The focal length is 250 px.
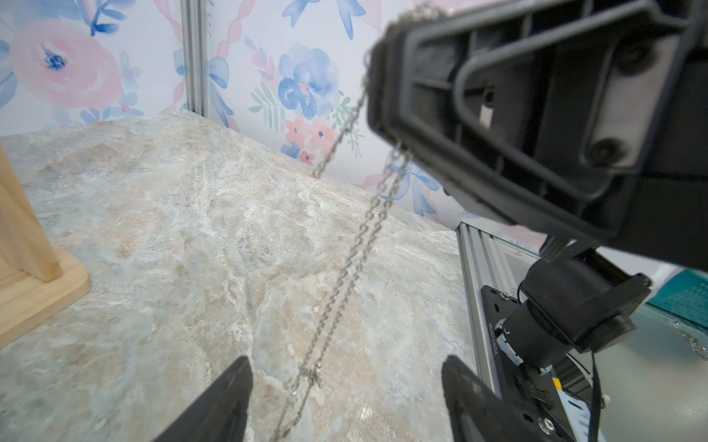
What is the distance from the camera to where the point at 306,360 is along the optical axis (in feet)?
0.80

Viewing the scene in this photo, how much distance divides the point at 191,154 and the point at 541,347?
596mm

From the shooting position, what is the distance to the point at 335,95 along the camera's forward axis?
21.10 inches

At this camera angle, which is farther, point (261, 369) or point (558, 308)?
point (558, 308)

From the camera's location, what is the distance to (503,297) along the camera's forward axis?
0.39 m

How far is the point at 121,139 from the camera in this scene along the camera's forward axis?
0.43 m

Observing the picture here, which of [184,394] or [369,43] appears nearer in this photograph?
[184,394]

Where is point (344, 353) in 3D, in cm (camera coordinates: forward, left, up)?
(25.8, 0.5, -12.5)

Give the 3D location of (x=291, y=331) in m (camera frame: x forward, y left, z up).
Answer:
(0.259, 0.060, -0.105)

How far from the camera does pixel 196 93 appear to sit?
0.61 metres

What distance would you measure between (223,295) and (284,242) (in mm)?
109

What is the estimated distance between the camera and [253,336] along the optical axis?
243mm

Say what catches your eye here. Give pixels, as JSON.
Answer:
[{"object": "necklace", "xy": [347, 273]}]

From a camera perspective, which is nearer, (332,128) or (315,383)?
(315,383)

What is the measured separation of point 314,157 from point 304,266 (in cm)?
35.6

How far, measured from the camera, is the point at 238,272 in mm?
294

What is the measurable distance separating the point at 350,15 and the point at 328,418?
1.897 ft

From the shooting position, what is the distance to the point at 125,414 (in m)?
0.18
